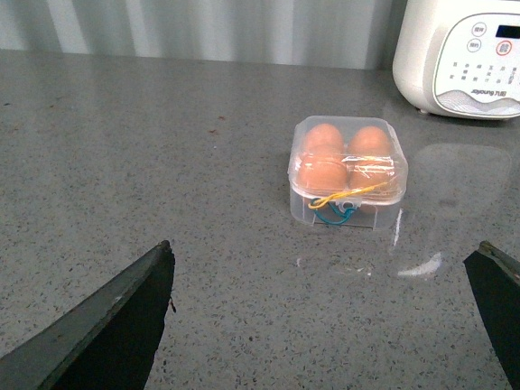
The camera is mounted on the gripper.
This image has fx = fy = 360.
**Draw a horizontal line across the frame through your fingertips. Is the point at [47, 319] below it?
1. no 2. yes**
2.

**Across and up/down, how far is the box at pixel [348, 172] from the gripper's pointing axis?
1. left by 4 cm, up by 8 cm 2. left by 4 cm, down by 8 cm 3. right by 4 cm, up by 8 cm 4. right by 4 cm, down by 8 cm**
4.

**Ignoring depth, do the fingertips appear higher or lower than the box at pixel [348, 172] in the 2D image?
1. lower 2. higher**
1.

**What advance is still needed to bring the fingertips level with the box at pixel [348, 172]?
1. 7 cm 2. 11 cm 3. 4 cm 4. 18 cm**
4.

